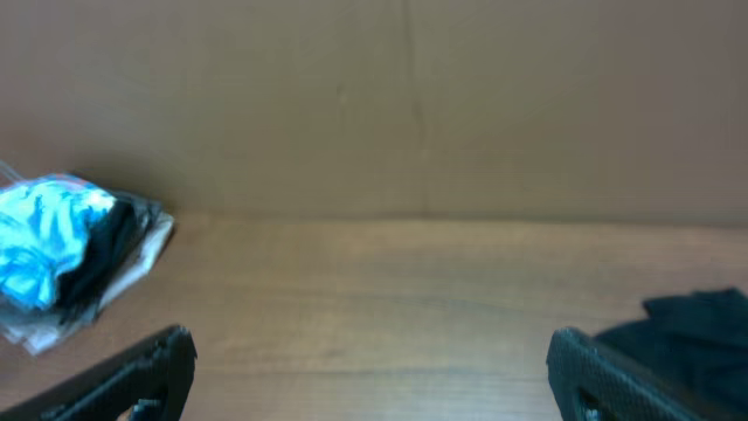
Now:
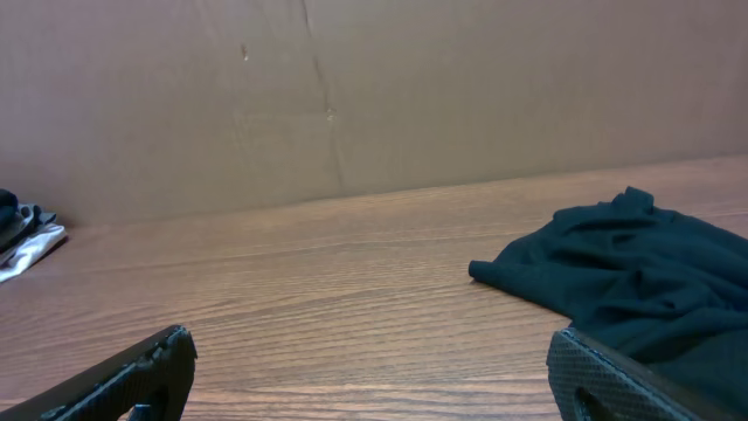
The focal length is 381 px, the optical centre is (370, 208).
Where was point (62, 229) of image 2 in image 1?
[170, 223]
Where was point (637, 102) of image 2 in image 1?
out of view
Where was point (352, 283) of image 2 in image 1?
[442, 354]
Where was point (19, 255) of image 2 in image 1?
[144, 254]
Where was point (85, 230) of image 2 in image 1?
[187, 217]
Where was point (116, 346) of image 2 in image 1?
[250, 388]
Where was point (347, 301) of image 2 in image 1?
[439, 377]
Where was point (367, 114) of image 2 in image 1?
[464, 154]
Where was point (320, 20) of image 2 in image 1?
[429, 67]
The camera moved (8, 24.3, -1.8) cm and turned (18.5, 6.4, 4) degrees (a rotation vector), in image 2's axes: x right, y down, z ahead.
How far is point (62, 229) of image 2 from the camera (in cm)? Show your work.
Match in image 1: (170, 223)
Lens distortion: small
With the camera's turn undone = (170, 223) rotated by (-18.5, -6.4, -4) degrees = (99, 377)
Disparity in y = 377 - 229 = 148 px
Pixels from centre = 377 - 208 = 169 px
Depth = (focal length · move down - pixels from centre · move ahead) / disparity = (381 · 24.3 - 169 · (-1.8)) / 148 = (9258.3 - (-304.2)) / 148 = 9562.5 / 148 = 64.6 cm
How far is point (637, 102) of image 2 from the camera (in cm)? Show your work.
Match in image 1: out of view, so can't triangulate
Depth ≈ 56.2 cm
